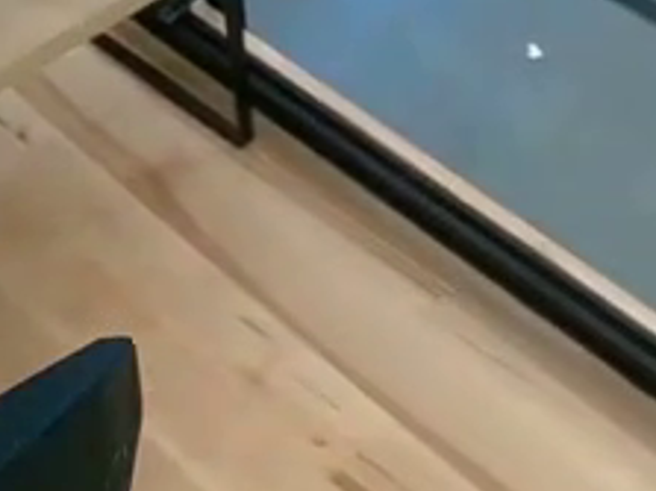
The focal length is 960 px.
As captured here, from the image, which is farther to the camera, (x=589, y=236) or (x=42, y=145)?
(x=589, y=236)

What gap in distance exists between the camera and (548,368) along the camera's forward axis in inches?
18.88

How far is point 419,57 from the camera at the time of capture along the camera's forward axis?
190.1 centimetres

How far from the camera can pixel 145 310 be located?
1.656 feet

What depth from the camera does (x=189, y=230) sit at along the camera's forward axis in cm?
53.7

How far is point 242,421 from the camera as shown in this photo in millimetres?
465

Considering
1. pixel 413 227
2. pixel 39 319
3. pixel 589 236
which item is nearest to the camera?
pixel 39 319

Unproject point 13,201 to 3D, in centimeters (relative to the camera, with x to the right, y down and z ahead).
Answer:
(-17.7, -2.6, 55.0)

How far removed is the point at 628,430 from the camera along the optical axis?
45.7 cm

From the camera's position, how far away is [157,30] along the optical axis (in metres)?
0.630

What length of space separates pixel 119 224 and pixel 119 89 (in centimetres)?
10.9

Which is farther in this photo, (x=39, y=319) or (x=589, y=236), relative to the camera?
(x=589, y=236)

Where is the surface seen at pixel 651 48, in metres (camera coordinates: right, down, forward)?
(0.668, -0.406, 1.907)

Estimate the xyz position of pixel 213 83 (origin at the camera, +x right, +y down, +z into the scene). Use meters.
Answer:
(-0.071, -0.102, 0.602)

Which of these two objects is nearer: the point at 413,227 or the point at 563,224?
the point at 413,227

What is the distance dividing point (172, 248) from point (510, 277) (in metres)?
0.185

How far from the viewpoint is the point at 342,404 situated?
47.0 cm

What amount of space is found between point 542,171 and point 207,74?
1.203m

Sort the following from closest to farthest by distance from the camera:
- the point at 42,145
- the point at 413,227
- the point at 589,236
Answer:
the point at 413,227, the point at 42,145, the point at 589,236

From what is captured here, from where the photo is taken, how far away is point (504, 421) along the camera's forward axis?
1.516 feet

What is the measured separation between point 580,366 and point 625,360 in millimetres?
22

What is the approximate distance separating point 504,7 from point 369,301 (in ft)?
5.321

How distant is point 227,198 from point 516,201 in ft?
3.898
